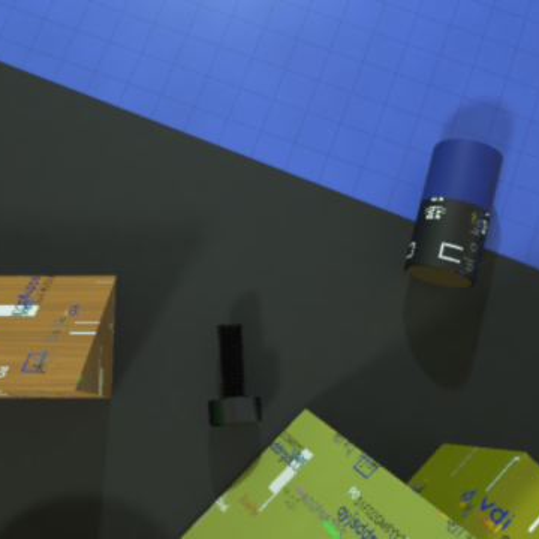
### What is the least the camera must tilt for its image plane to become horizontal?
about 12°

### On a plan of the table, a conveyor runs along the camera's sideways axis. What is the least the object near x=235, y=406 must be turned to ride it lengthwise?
about 86°

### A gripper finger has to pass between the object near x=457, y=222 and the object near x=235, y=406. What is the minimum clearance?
about 6.4 centimetres

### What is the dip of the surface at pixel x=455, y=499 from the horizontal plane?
about 90°

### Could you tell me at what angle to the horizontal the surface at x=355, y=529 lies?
about 62°

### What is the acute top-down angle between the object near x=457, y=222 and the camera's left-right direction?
about 74°

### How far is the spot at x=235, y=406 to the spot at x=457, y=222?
about 10.2 centimetres

